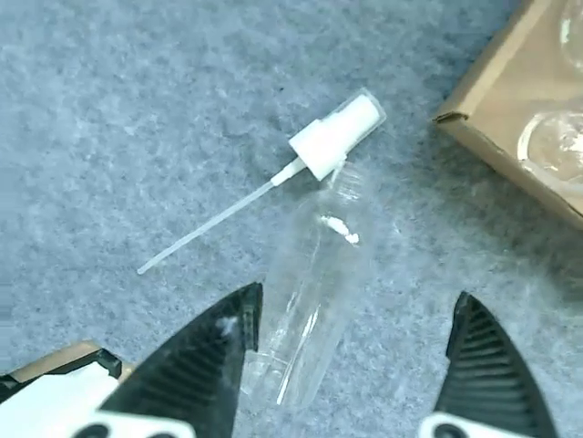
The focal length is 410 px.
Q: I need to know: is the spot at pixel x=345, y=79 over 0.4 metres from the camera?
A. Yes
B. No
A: B
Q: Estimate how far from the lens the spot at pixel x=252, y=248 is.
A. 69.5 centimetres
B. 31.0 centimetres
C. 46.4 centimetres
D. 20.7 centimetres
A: D
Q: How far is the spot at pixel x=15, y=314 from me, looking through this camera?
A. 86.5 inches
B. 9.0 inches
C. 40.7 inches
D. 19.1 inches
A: B
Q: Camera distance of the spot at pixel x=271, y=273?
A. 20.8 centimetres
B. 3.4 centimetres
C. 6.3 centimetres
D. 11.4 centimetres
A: A
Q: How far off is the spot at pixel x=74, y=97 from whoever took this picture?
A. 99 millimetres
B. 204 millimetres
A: B
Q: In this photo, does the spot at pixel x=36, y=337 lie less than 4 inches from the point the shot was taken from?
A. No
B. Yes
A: A
